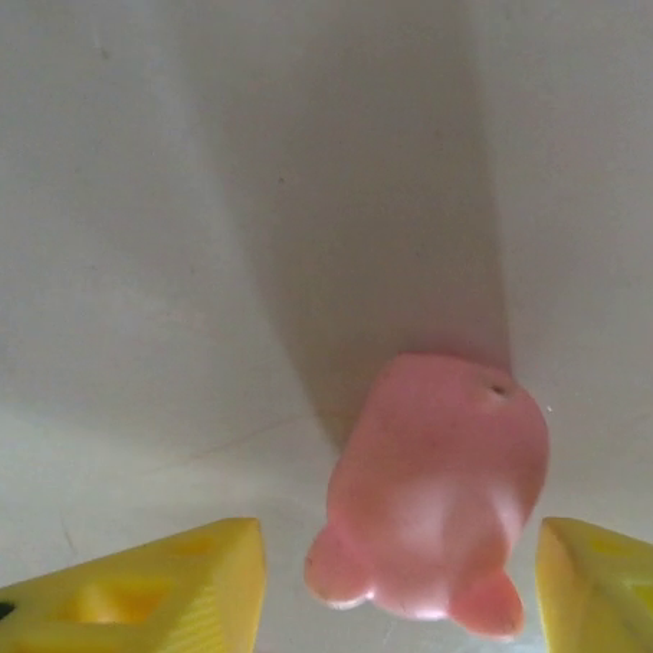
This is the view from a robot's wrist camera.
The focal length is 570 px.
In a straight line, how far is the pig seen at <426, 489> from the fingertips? approximately 0.8 inches
